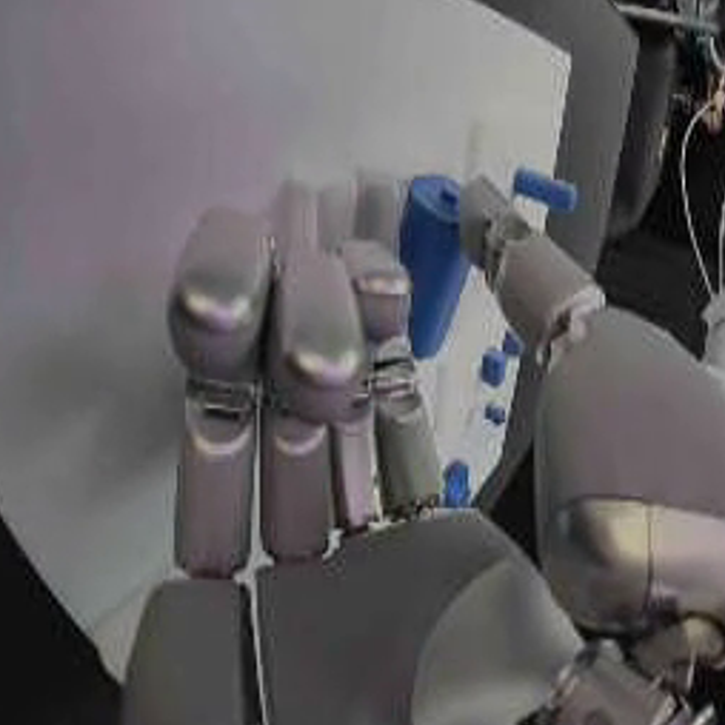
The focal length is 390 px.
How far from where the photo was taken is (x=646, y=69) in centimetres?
88.2

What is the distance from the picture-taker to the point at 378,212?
157 mm

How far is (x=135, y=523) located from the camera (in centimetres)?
12.5

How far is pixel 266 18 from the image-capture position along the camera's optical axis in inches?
3.72

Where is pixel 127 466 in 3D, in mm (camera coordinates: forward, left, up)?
(117, 78, -29)

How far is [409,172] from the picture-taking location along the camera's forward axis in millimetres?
162

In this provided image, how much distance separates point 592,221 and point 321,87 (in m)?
0.510

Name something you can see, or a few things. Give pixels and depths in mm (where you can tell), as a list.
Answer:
- board [92, 98]
- cylinder [435, 244]: 144 mm

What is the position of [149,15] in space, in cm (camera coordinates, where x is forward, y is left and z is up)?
(7.4, 5.8, 6.5)

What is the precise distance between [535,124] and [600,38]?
18.7 centimetres

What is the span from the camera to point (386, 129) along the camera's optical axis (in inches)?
5.64

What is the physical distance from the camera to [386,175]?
15.2 cm

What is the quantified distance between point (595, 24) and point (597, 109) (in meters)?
0.102

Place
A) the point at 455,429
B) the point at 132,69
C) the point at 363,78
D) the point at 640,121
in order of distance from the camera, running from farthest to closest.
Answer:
the point at 640,121
the point at 455,429
the point at 363,78
the point at 132,69

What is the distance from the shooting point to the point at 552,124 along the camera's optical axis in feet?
0.837

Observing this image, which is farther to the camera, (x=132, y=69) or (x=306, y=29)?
(x=306, y=29)

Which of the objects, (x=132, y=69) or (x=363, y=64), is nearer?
(x=132, y=69)

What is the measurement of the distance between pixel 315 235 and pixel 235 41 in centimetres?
6.2
